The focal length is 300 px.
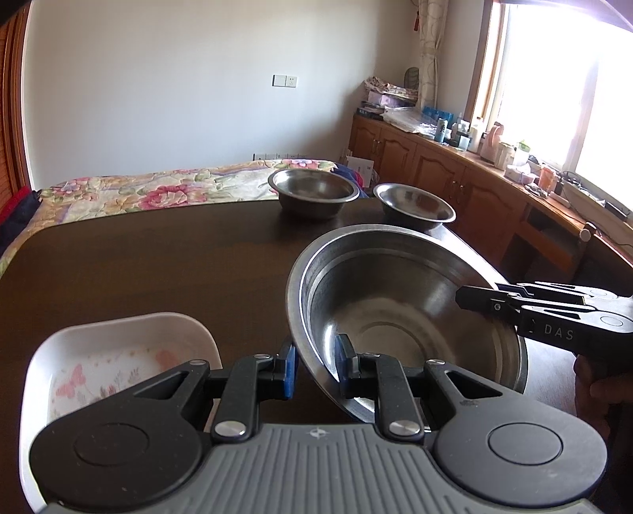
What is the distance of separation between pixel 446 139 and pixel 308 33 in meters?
1.19

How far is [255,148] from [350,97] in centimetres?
81.1

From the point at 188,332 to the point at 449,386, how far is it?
0.573ft

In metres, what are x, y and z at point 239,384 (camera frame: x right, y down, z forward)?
(-0.023, 0.031, 0.080)

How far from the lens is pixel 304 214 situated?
0.40 metres

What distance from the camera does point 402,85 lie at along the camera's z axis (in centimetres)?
197.0

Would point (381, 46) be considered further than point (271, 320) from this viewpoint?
Yes

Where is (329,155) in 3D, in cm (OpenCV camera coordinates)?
(7.3, -95.0, 218.2)

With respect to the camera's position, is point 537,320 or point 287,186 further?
point 287,186

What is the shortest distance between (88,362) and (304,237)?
280 millimetres

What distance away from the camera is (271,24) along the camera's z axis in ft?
4.56

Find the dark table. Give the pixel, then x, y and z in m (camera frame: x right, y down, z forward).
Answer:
[138,269], at (-0.194, -0.009, 0.274)

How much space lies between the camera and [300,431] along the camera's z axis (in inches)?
2.38

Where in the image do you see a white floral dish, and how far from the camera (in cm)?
(115, 356), 17.4 cm

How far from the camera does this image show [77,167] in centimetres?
141.8

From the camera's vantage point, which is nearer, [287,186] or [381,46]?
[287,186]

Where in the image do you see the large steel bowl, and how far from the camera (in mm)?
(404, 312), 225 mm

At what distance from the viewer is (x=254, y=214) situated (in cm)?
40.0

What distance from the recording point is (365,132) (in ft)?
6.43

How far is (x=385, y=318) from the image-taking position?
0.22m
